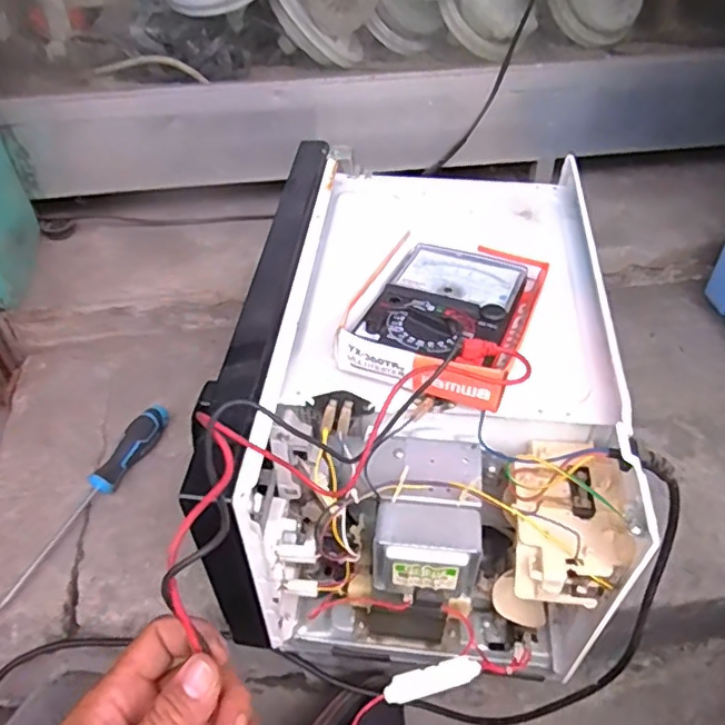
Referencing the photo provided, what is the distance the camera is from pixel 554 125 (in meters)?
0.931

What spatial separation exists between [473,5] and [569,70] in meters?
0.160

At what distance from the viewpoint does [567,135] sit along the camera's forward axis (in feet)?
3.102

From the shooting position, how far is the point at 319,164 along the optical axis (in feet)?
2.159

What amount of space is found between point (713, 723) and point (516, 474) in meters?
0.515

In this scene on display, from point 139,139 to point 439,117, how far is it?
41.0cm

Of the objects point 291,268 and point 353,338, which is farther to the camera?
point 291,268

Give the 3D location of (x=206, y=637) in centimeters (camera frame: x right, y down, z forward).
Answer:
(-7.7, 13.6, 31.9)

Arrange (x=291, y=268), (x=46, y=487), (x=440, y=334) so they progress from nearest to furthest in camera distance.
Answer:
(x=440, y=334) < (x=291, y=268) < (x=46, y=487)

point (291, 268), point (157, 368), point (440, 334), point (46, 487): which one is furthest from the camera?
point (157, 368)

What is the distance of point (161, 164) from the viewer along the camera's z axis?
0.908m

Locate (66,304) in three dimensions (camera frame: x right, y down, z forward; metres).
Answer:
(-0.379, -0.075, 0.829)

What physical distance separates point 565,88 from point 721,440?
1.688ft

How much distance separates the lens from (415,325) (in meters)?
0.473

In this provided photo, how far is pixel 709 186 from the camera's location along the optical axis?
0.990 meters

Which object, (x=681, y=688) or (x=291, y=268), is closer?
(x=291, y=268)

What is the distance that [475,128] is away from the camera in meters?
0.901

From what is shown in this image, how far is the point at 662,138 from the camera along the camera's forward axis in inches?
38.52

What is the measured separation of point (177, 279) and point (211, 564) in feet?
1.434

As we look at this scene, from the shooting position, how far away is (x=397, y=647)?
564 mm

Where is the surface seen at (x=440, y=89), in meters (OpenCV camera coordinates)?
(0.105, -0.364, 0.865)

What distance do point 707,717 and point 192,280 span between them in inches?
32.00

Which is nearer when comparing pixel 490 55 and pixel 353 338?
pixel 353 338
